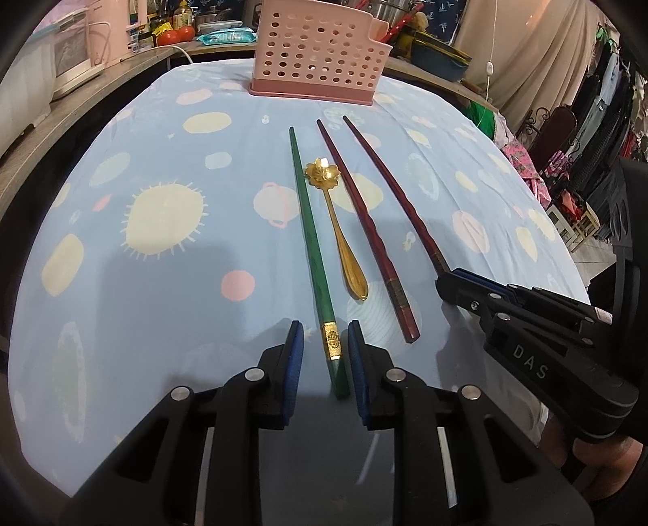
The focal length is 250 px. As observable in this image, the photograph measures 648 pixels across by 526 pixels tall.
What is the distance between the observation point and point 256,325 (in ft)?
0.405

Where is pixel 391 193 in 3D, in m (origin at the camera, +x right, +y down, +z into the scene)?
(0.057, -0.060, 0.203)

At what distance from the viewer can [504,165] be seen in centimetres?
33.9

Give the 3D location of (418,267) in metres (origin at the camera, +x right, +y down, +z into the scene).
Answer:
(0.066, 0.003, 0.165)

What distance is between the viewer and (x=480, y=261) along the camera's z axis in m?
0.185

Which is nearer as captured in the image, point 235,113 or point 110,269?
point 110,269

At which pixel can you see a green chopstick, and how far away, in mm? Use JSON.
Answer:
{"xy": [310, 227], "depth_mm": 162}

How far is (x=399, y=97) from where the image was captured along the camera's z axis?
38.6cm

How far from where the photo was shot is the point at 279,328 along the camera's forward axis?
0.125 meters

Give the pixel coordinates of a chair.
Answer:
(559, 134)

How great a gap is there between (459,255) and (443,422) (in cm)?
15.1

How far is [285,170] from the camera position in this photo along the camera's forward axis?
0.628 ft

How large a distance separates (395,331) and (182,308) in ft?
0.395

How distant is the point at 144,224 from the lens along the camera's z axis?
0.453 feet

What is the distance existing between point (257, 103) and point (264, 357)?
0.952 ft

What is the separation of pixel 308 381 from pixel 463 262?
0.148m

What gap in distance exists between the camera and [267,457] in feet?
0.289

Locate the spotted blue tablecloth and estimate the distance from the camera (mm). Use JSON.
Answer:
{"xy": [162, 283], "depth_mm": 122}

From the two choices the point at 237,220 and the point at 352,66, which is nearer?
the point at 237,220

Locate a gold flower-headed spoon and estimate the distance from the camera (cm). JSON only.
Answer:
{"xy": [338, 239], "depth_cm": 16.4}

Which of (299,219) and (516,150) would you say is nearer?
(299,219)
